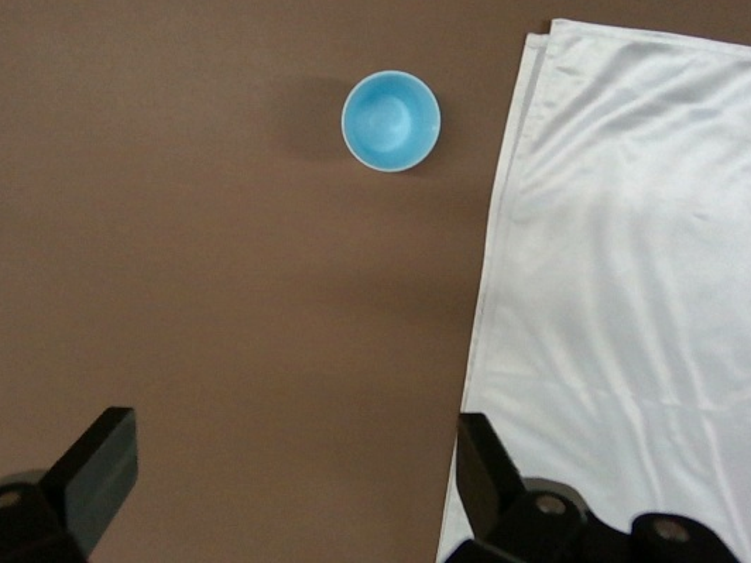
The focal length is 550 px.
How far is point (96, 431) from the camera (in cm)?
13.4
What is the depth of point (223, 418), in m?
0.560
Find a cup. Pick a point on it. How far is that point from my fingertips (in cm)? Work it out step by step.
Where the fingertips would meet: pixel (297, 437), depth ≈ 16.4 cm
Cup: pixel (390, 122), depth ≈ 49.7 cm
Ahead = object depth - fingertip depth = 49.7 - 16.4 = 33.3 cm
Right of the fingertips ≈ 6.3 cm
Down from the fingertips ≈ -16.1 cm
Distance = √(ahead² + right² + down²) = √(33.3² + 6.3² + (-16.1)²) = 37.5 cm
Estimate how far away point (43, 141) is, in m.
0.516
